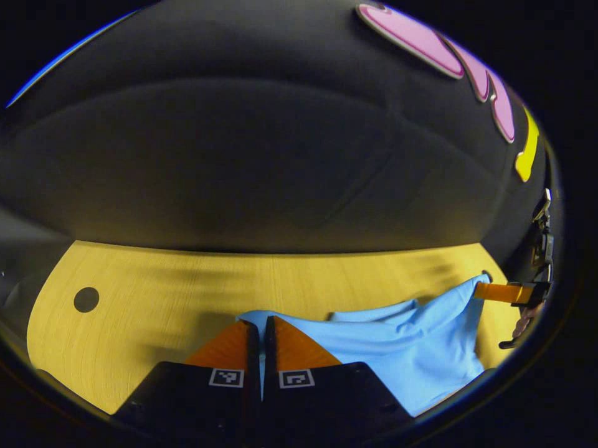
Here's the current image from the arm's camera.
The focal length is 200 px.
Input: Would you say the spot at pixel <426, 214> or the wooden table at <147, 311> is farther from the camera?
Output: the spot at pixel <426, 214>
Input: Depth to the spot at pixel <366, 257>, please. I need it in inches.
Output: about 13.6 inches
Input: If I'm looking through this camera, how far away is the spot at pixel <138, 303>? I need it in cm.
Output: about 18.4 centimetres
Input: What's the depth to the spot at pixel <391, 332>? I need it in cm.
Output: about 20.5 centimetres
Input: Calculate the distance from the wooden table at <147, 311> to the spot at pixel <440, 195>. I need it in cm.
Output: about 42.0 centimetres
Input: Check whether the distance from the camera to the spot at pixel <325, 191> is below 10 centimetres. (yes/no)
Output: no
